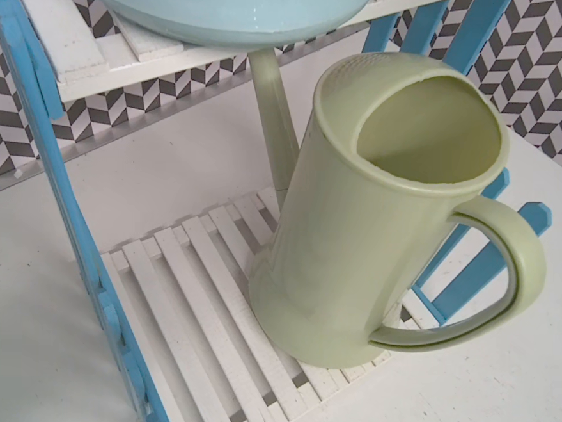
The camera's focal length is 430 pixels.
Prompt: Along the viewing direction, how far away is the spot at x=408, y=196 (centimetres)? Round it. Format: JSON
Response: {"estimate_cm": 23}

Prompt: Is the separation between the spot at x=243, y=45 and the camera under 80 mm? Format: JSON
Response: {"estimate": false}

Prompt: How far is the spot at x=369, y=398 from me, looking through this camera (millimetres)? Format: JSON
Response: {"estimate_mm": 403}

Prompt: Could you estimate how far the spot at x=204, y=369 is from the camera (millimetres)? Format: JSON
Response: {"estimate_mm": 379}

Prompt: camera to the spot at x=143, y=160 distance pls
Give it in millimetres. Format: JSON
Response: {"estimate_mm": 490}

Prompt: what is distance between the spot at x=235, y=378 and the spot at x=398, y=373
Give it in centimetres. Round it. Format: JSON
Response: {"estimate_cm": 15}

